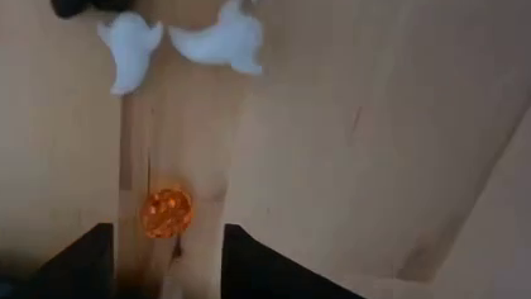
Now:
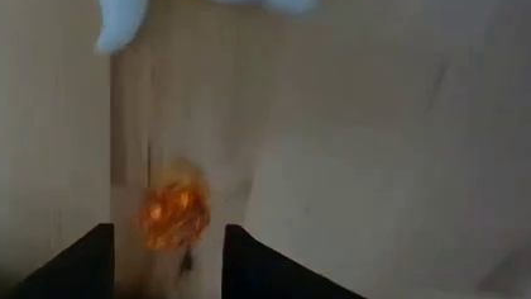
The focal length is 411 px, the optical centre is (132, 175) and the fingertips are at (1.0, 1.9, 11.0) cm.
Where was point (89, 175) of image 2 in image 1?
[102, 182]
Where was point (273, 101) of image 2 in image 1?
[240, 133]
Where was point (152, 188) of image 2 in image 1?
[151, 192]
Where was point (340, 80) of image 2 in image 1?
[287, 120]
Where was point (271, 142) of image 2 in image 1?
[239, 163]
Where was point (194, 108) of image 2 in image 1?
[182, 135]
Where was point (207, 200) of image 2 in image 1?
[192, 202]
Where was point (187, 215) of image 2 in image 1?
[176, 212]
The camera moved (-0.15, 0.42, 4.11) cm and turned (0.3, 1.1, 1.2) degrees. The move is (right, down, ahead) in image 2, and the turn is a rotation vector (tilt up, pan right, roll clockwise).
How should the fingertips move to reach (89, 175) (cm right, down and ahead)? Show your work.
In image 1: (102, 182)
Lens distortion: small
Without the rotation = (102, 182) rotated by (-0.3, -1.1, -1.2) degrees = (94, 185)
Parallax in y = 185 - 175 = 10 px
Pixels from centre = 185 - 175 = 10 px
Depth = (focal length * move down - pixels from centre * move ahead) / parallax = (411 * 0.42 - 10 * 4.11) / 10 = (172.62 - 41.1) / 10 = 131.52 / 10 = 13.2 cm
Right of the camera = (x - centre x) * depth / focal length = (89 - 132) * 13.2 / 411 = -1.4 cm
Down from the camera = (y - centre y) * depth / focal length = (175 - 175) * 13.2 / 411 = 0.0 cm
From the fingertips = (right, down, depth) - fingertips = (-1.4, 0.0, 13.2) - (1.0, 1.9, 11.0) = (-2.4, -1.9, 2.2) cm
Would the fingertips close on that exact spot? no
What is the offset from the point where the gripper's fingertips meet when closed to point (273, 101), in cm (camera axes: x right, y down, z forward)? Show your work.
In image 1: (240, 133)
Lens distortion: small
Without the rotation = (240, 133) rotated by (-0.3, -1.1, -1.2) degrees = (231, 133)
Parallax in x = 231 - 273 = -42 px
Pixels from centre = 231 - 132 = 99 px
Depth = (focal length * move right - pixels from centre * move ahead) / parallax = (411 * (-0.15) - 99 * 4.11) / (-42) = (-61.65 - 406.89) / (-42) = -468.54 / (-42) = 11.2 cm
Right of the camera = (x - centre x) * depth / focal length = (273 - 132) * 11.2 / 411 = 3.8 cm
Down from the camera = (y - centre y) * depth / focal length = (101 - 175) * 11.2 / 411 = -2.0 cm
From the fingertips = (right, down, depth) - fingertips = (3.8, -2.0, 11.2) - (1.0, 1.9, 11.0) = (2.8, -3.9, 0.2) cm
Would the fingertips close on that exact spot? no
